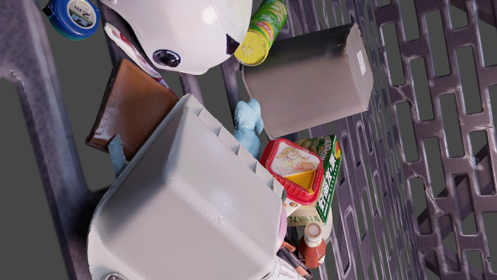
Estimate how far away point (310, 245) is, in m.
0.730
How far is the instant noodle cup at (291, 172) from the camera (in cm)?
66.5
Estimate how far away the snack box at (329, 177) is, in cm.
80.7
